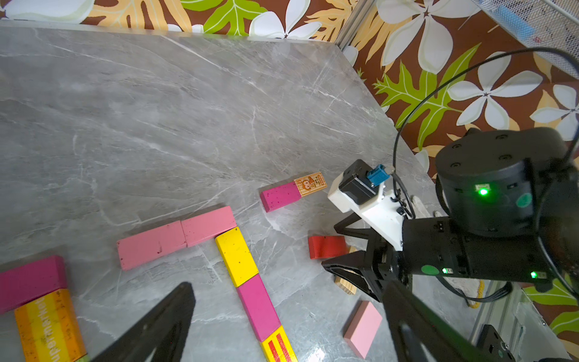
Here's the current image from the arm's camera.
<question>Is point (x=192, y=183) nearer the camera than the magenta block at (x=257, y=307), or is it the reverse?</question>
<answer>magenta block at (x=257, y=307)</answer>
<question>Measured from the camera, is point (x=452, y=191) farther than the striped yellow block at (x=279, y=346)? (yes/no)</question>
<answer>no</answer>
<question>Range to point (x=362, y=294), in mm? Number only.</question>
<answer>315</answer>
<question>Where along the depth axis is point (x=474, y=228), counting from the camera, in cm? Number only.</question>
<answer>16</answer>
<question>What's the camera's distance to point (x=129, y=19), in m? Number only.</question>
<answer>0.36</answer>
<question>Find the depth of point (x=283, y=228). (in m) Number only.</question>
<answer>0.31</answer>
